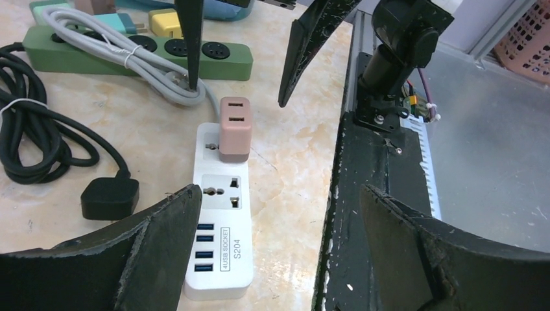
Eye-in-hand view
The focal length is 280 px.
Which side of the fingers is the green power strip on, and how far over (centimetres)?

left: 24.3

How far forward until the jaws are level with the yellow plug at (165, 26) (centimetres)?

29.7

In this picture, how far from the camera is the green power strip (centimetres)?

29.8

If you want to line up with the yellow plug at (165, 26), is it a left or a right move?

left

